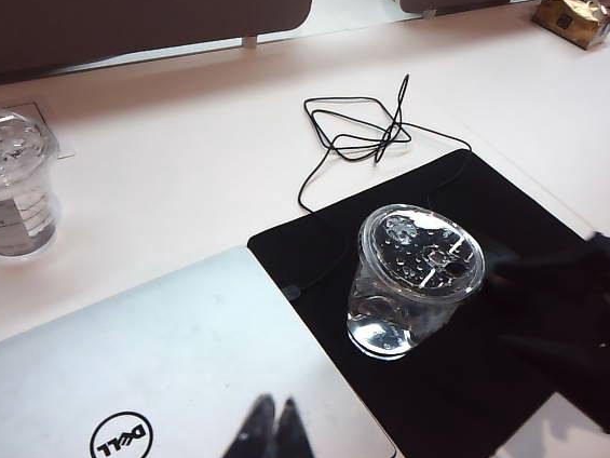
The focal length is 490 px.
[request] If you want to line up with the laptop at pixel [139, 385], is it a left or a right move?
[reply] left
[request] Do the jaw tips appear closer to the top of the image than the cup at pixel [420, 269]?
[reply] no
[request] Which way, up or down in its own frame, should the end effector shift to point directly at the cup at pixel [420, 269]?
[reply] down
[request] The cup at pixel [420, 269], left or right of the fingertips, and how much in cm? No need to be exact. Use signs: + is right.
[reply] 8
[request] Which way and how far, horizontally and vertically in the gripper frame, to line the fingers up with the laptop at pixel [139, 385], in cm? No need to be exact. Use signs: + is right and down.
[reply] (-13, 21)
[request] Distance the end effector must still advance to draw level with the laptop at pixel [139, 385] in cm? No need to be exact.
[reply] 20
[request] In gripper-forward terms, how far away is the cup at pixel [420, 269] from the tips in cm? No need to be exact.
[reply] 23
